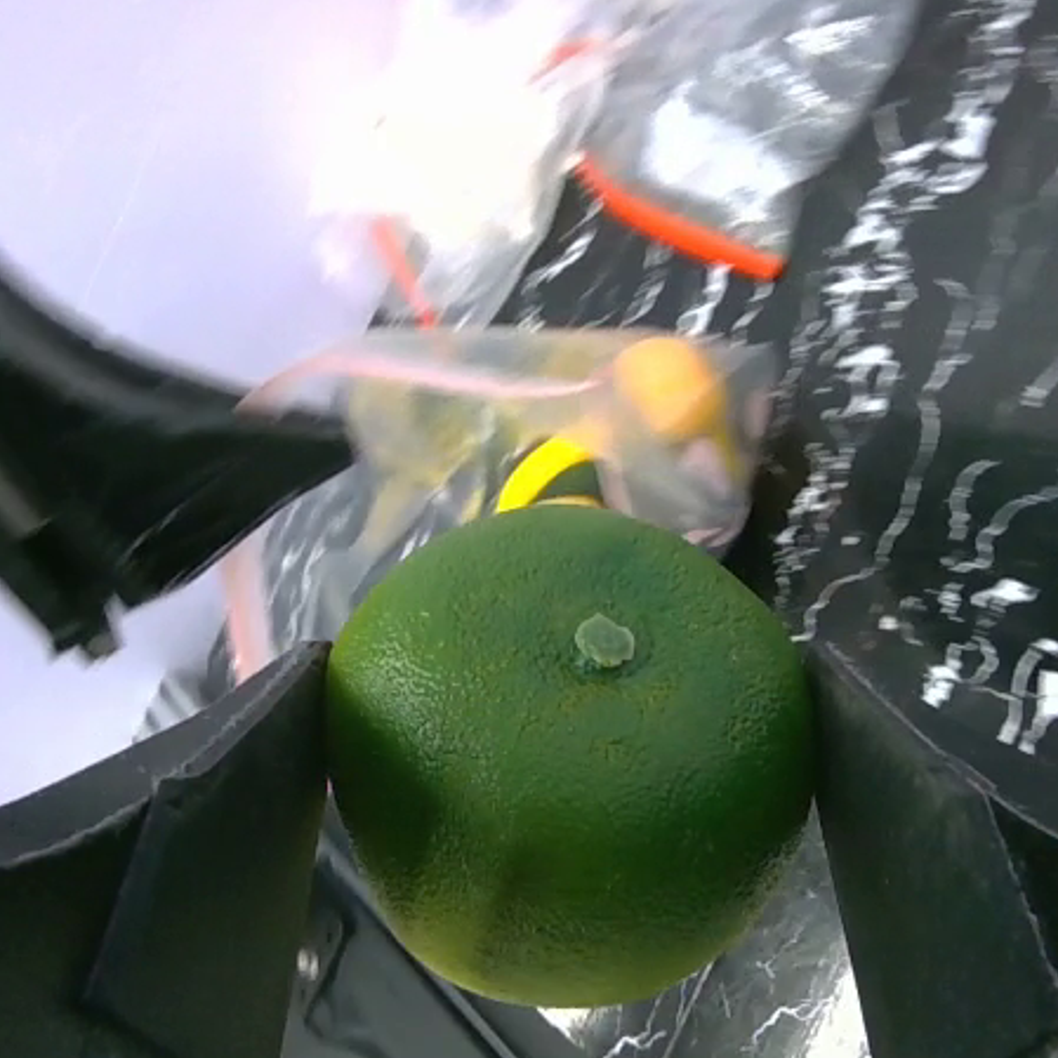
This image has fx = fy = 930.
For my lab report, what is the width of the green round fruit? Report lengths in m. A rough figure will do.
About 0.07 m.
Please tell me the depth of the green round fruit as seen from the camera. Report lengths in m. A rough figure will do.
About 0.11 m.
